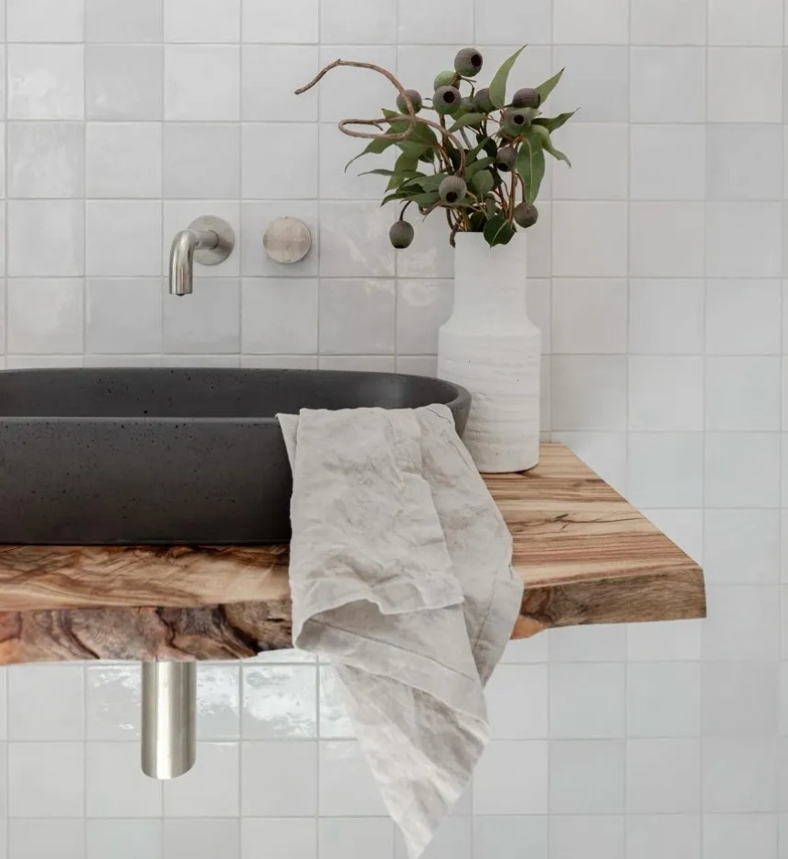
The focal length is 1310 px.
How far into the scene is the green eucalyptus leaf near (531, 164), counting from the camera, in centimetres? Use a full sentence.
The depth of the green eucalyptus leaf near (531, 164) is 148.2 centimetres.

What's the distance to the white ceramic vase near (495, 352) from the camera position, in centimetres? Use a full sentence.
Measured from the camera, the white ceramic vase near (495, 352) is 152.5 centimetres away.

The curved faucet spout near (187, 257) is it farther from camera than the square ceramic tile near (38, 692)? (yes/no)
no

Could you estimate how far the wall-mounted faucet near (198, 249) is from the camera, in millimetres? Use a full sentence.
Seen from the camera, the wall-mounted faucet near (198, 249) lies at a depth of 1708 millimetres.

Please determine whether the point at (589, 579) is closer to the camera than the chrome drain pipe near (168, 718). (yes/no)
yes

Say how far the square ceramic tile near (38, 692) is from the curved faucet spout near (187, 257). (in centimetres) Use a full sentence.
In the real scene, the square ceramic tile near (38, 692) and the curved faucet spout near (187, 257) are separated by 64.4 centimetres, point to point.

